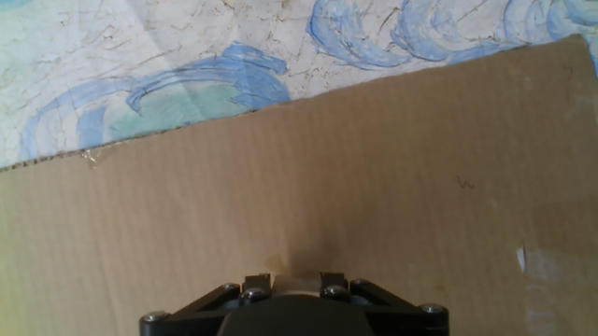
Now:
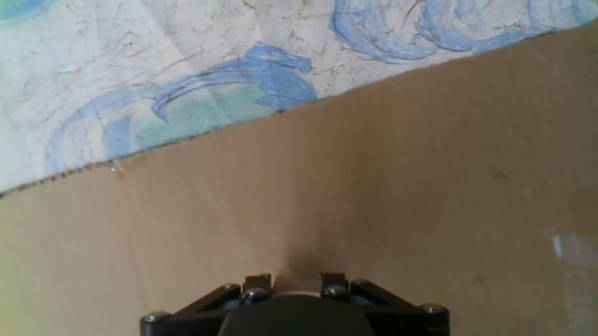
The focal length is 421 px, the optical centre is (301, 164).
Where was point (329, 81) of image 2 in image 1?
[303, 84]
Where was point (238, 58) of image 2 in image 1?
[215, 56]
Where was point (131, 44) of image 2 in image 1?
[111, 37]
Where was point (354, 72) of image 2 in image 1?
[328, 76]
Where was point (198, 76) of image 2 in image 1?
[174, 71]
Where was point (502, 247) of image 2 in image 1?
[465, 257]
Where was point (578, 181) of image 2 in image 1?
[545, 195]
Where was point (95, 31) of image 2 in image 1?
[77, 22]
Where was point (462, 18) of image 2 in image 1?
[438, 28]
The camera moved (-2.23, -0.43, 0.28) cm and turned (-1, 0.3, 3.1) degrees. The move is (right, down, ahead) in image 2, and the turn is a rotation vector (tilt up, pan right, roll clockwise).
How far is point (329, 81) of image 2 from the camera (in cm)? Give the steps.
Match in image 1: (303, 84)
Lens distortion: small
With the camera's turn undone = (303, 84) rotated by (1, -0.3, -3.1) degrees = (296, 76)
Disparity in x = 296 − 329 = -33 px
Pixels from centre = 296 − 301 = -5 px
Depth = (focal length × move right − pixels from centre × move ahead) ÷ disparity = (421 × (-2.23) − (-5) × 0.28) ÷ (-33) = (-938.83 − (-1.4)) ÷ (-33) = -937.43 ÷ (-33) = 28.4 cm
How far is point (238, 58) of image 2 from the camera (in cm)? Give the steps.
Match in image 1: (215, 56)
Lens distortion: small
With the camera's turn undone = (215, 56) rotated by (1, -0.3, -3.1) degrees = (206, 53)
Disparity in x = 206 − 238 = -32 px
Pixels from centre = 206 − 301 = -95 px
Depth = (focal length × move right − pixels from centre × move ahead) ÷ disparity = (421 × (-2.23) − (-95) × 0.28) ÷ (-32) = (-938.83 − (-26.6)) ÷ (-32) = -912.23 ÷ (-32) = 28.5 cm
